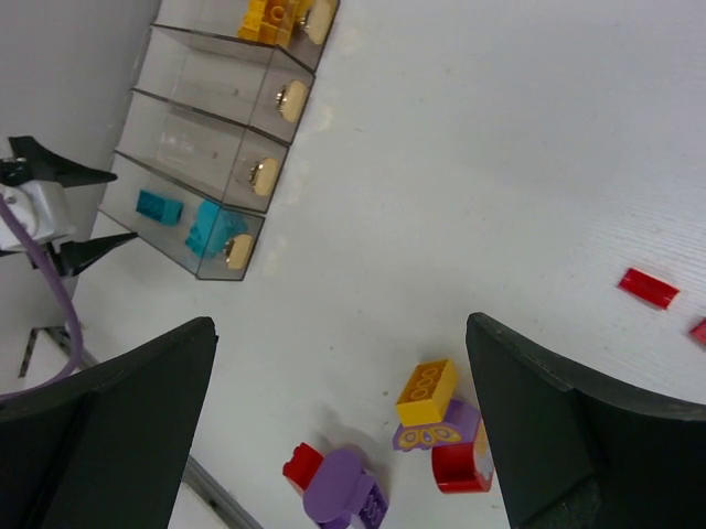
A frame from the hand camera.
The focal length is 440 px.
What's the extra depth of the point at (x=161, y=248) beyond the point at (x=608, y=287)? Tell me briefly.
The point at (x=161, y=248) sits 25.5 cm further back.
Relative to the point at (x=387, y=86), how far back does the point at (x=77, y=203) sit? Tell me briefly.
Depth difference is 28.8 cm.
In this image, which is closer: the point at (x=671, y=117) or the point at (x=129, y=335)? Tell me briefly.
The point at (x=671, y=117) is nearer the lens.
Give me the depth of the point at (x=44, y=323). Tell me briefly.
73.7 cm or so.
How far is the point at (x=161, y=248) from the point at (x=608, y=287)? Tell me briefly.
Straight line: 50.8 cm.
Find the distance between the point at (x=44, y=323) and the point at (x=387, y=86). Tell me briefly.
About 70.1 cm.
